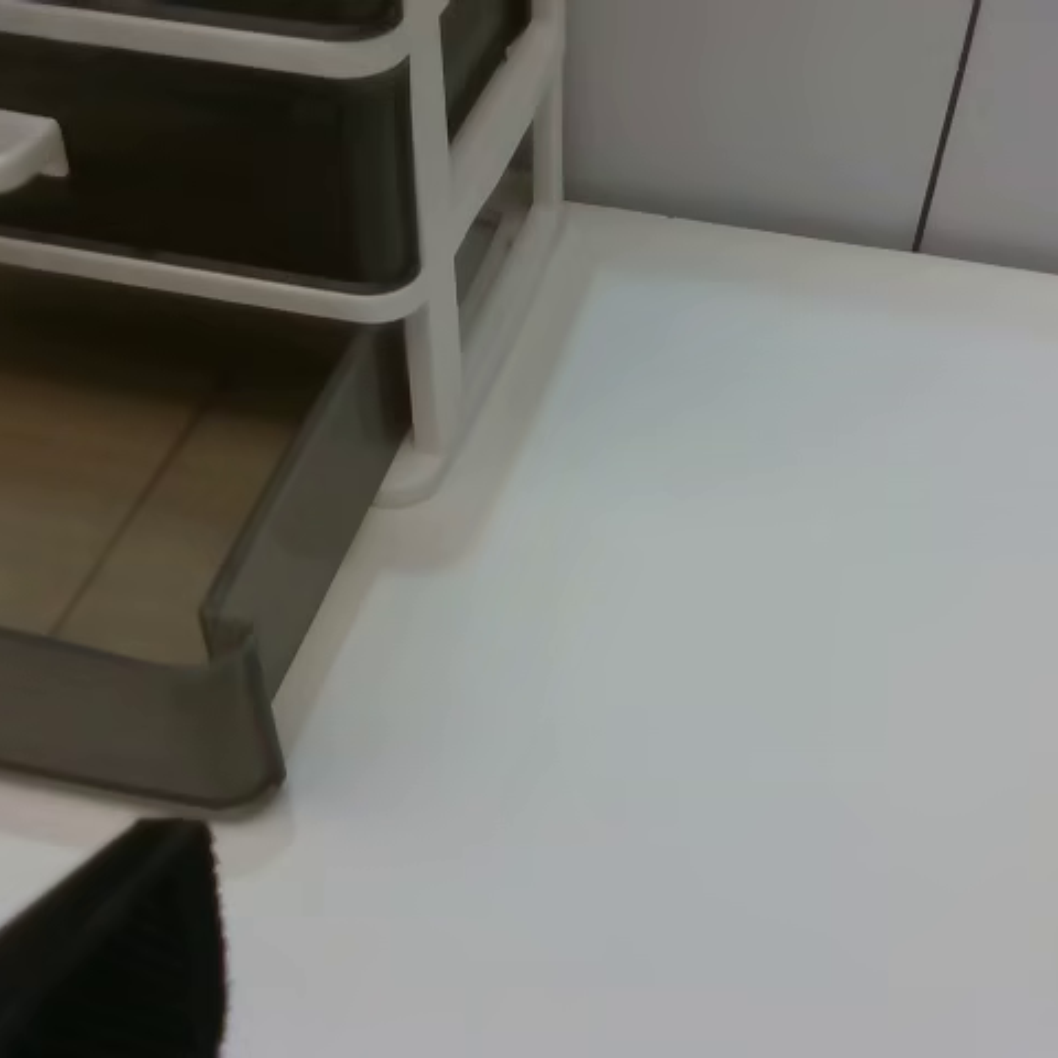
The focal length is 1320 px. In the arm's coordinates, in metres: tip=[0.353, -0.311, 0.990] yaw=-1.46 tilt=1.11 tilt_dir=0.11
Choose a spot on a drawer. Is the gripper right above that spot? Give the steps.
Drawer: at (217, 166)
Going straight down, the gripper lands: below the image
Gap right in the image ≈ -0.124 m
Gap up in the image ≈ 0.309 m
Image right, in the arm's axes = (cos(yaw), sin(yaw)) = (cos(-1.46), sin(-1.46)) = (0.111, -0.994)
Image up, in the arm's axes = (-sin(yaw), cos(yaw)) = (0.994, 0.111)
Move = gap right × image right + gap up × image up = -0.124 × (0.111, -0.994) + 0.309 × (0.994, 0.111) = (0.293, 0.158) m
Target = tip + move = (0.353, -0.311) + (0.293, 0.158) = (0.646, -0.153) m
Distance to move = √(0.293² + 0.158²) = 0.333 m
Lined up (within 0.02 m)? 0.333 ≥ 0.02, so no
